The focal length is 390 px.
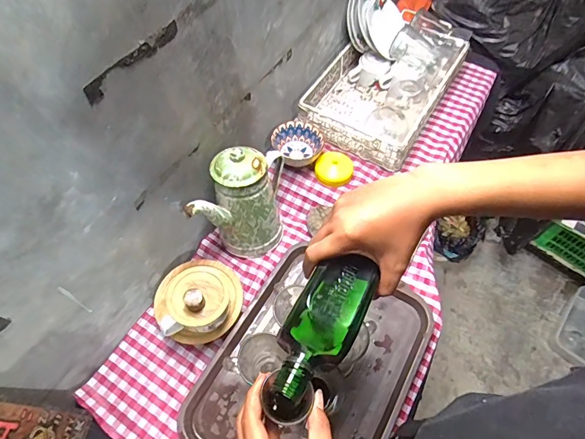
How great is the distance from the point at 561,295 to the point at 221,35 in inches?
64.89

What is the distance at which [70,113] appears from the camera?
1.341ft

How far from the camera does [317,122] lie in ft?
2.86

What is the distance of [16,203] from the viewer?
40.2cm

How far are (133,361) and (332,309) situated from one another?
1.636 ft

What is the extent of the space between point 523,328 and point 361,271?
1.40m

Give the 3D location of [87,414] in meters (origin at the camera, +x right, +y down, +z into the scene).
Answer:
(-0.332, 0.316, 0.626)

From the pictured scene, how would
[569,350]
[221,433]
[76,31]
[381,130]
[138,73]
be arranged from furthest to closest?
[569,350]
[381,130]
[221,433]
[138,73]
[76,31]

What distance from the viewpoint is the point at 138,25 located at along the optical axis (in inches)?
17.17

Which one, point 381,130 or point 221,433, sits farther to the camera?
point 381,130

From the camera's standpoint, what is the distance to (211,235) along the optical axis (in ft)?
2.64

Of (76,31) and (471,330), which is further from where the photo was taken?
(471,330)

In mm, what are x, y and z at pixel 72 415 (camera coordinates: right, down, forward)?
(-341, 303, 600)

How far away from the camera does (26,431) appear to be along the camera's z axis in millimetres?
520

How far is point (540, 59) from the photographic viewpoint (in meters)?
1.03

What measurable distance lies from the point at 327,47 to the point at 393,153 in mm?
319

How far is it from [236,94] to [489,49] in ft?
2.51

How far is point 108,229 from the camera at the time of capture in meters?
0.54

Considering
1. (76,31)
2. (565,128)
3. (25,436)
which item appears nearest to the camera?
(76,31)

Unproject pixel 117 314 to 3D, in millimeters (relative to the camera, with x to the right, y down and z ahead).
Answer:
(-295, 161, 654)

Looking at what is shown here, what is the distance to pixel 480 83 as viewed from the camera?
104.9 centimetres

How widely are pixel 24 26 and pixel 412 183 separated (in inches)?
14.55

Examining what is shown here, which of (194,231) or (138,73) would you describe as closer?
(138,73)
